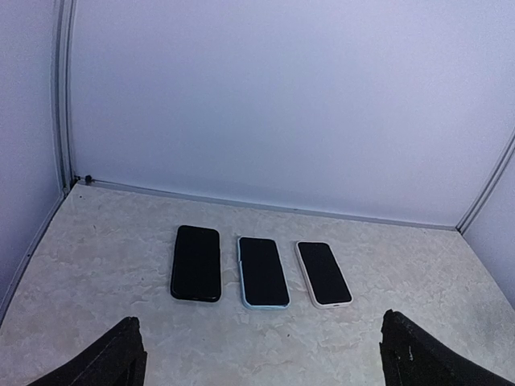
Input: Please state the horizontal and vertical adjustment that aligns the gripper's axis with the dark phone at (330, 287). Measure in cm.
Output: right 12.4 cm; down 26.2 cm
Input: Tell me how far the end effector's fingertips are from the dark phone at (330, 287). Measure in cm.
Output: approx 40.4 cm
